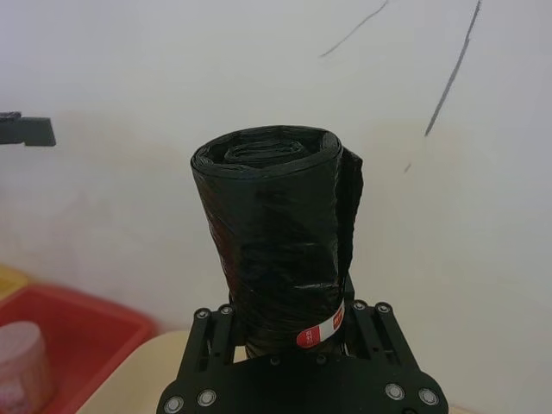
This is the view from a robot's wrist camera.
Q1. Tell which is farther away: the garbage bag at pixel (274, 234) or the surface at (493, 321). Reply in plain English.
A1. The surface at (493, 321), by depth.

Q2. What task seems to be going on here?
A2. Gripping and holding a roll

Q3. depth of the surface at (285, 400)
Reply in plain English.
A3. Approximately 9.4 centimeters.

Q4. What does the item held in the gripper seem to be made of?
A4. Thin plastic

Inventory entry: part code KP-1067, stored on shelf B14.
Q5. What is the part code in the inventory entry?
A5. The part code is KP-1067.

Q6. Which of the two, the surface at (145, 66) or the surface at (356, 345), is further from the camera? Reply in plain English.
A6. The more distant is the surface at (145, 66).

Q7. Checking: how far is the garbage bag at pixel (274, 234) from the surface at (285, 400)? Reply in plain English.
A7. About 4.6 centimeters.

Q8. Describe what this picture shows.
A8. A black gripper holds a roll of black bags with a red and white label in front of a pale wall with dark marks, with a red tray at the lower left.

